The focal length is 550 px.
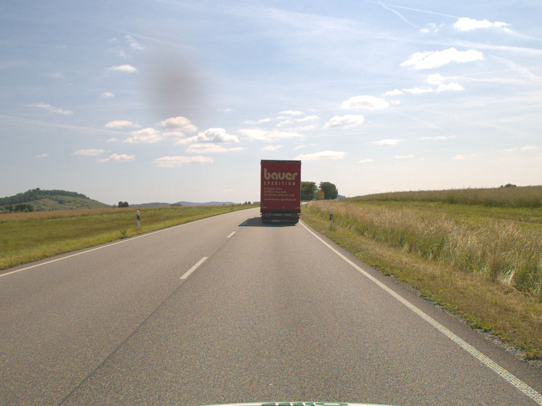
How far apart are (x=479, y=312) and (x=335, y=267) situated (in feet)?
17.1

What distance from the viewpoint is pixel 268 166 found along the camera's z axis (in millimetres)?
33860

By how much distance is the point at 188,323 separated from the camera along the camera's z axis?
6773 mm

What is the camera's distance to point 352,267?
41.8ft

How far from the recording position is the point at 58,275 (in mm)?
11256

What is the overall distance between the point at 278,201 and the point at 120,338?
27877 millimetres

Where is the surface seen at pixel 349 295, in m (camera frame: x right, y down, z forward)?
(1.28, 1.45, 8.94)

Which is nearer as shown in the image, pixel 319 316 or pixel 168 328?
pixel 168 328

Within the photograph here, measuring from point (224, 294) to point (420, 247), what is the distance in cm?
916

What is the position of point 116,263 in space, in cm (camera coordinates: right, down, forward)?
(-383, 142, 1356)

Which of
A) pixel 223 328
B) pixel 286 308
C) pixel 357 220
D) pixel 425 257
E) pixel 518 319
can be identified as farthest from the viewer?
pixel 357 220

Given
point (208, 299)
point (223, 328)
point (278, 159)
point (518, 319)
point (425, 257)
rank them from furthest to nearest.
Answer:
point (278, 159)
point (425, 257)
point (208, 299)
point (518, 319)
point (223, 328)

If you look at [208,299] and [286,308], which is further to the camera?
[208,299]

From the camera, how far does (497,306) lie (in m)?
8.10

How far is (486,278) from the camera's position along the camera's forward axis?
1090 centimetres

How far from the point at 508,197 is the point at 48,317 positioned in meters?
29.1

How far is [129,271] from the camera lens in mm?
11918

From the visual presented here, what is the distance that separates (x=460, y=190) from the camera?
4070cm

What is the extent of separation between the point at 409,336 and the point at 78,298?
16.9 ft

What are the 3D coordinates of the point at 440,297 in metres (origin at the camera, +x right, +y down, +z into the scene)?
(2.74, 1.45, 8.82)

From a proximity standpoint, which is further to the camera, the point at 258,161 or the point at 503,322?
the point at 258,161

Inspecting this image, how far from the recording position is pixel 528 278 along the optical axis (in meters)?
9.66

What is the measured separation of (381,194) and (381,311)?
2728 inches
